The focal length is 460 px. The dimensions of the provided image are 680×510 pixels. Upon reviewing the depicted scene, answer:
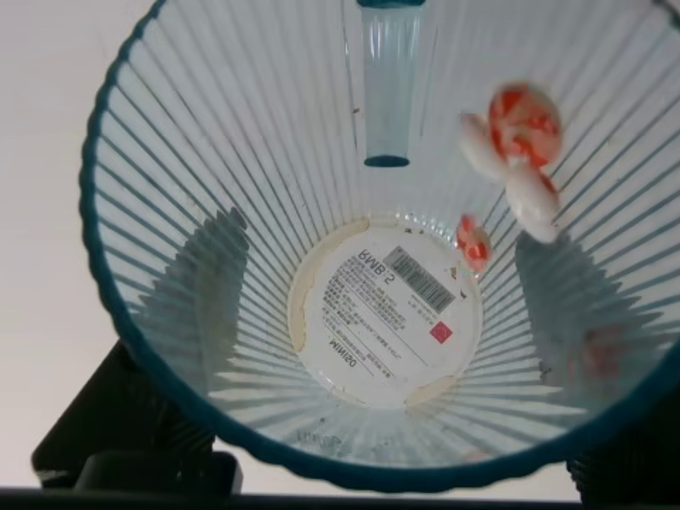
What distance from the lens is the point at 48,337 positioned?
0.982 ft

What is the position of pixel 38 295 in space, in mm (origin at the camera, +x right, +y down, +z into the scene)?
(-201, 27, 303)

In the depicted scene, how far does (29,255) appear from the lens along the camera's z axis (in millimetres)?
306

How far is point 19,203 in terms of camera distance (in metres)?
0.31

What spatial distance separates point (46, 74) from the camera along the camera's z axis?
31.5 cm

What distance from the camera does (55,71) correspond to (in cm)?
31.4

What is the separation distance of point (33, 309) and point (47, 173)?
0.303 ft

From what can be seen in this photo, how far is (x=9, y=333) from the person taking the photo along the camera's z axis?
0.999ft

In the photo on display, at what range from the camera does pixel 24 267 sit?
1.004 feet

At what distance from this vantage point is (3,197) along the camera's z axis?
1.026 ft

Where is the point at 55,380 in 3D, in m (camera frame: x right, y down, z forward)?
(-0.186, 0.082, 0.297)

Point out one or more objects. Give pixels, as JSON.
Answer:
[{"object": "cup", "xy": [248, 169]}]
